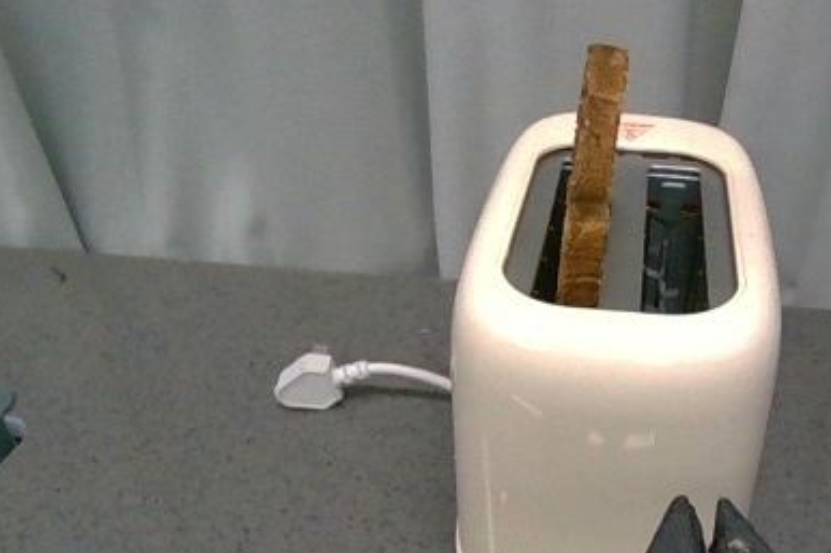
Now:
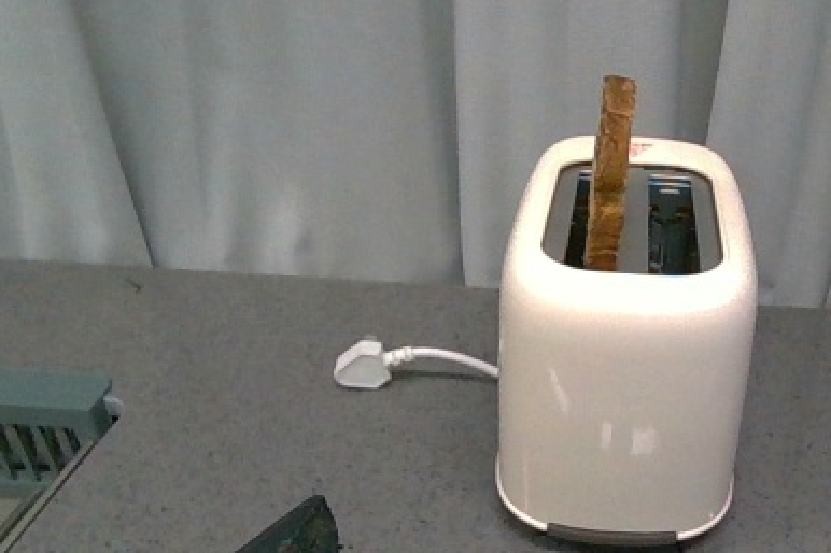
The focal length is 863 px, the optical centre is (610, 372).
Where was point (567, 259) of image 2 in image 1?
[537, 284]
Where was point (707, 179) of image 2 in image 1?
[720, 172]
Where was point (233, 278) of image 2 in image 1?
[173, 267]
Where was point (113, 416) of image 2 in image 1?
[15, 438]
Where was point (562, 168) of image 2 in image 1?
[541, 158]
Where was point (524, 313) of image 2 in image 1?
[482, 355]
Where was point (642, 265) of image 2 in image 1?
[633, 292]
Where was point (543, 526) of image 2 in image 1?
out of view
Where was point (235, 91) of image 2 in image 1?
[167, 50]
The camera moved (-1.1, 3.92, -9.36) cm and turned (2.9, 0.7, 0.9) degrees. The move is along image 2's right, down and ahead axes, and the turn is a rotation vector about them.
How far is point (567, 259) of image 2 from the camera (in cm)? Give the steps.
In image 1: (537, 284)
Lens distortion: small
Without the rotation = (537, 284) rotated by (-2.9, -0.7, -0.9) degrees = (526, 329)
Parallax in y = 329 - 259 = 70 px
Pixels from centre = 329 - 372 = -43 px
Depth = (focal length × move down - pixels from centre × move ahead) / parallax = (863 × 3.92 - (-43) × (-9.36)) / 70 = (3382.96 - 402.48) / 70 = 2980.48 / 70 = 42.6 cm
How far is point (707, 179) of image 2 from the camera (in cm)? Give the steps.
In image 1: (720, 172)
Lens distortion: small
Without the rotation = (720, 172) rotated by (-2.9, -0.7, -0.9) degrees = (705, 216)
Parallax in y = 216 - 179 = 37 px
Pixels from centre = 216 - 372 = -156 px
Depth = (focal length × move down - pixels from centre × move ahead) / parallax = (863 × 3.92 - (-156) × (-9.36)) / 37 = (3382.96 - 1460.16) / 37 = 1922.8 / 37 = 52.0 cm
